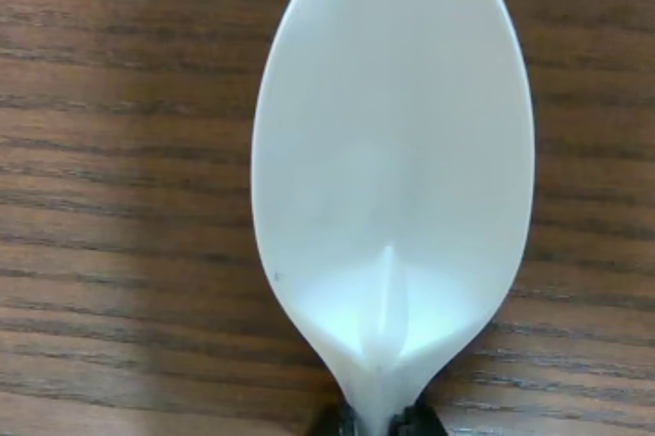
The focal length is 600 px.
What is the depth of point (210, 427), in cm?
10.0
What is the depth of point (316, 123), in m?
0.09
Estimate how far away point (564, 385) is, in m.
0.10
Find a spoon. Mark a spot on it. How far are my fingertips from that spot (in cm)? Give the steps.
Where the fingertips would meet: at (362, 435), depth ~ 9.5 cm
Spoon: at (393, 152), depth ~ 8.5 cm
Forward = object depth - fingertip depth = 8.5 - 9.5 = -1.0 cm
Right of the fingertips ~ 0.4 cm
Down from the fingertips ~ -4.4 cm
Distance = sqrt(forward**2 + right**2 + down**2) = sqrt((-1.0)**2 + 0.4**2 + (-4.4)**2) = 4.5 cm
